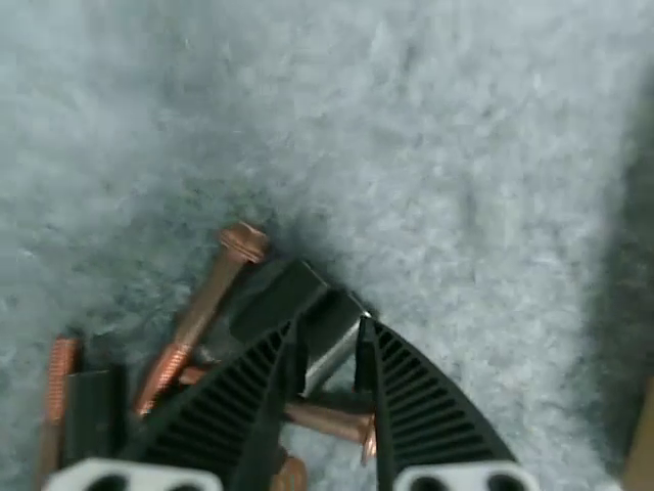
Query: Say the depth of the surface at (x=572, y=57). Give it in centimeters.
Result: roughly 16.7 cm
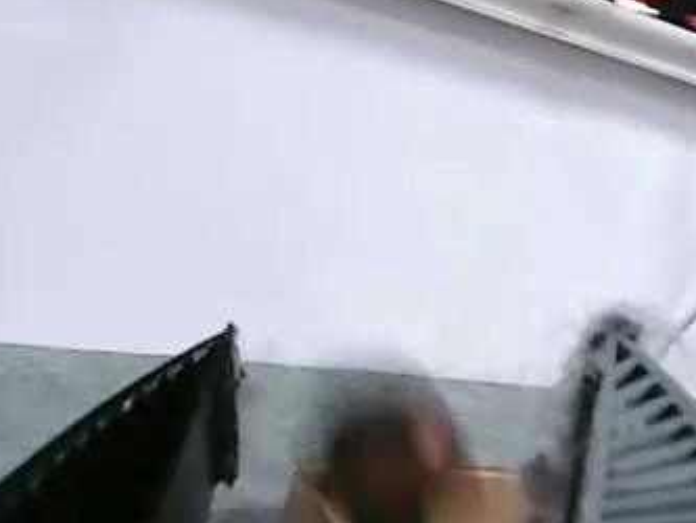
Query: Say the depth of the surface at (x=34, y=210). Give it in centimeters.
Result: roughly 46.4 cm
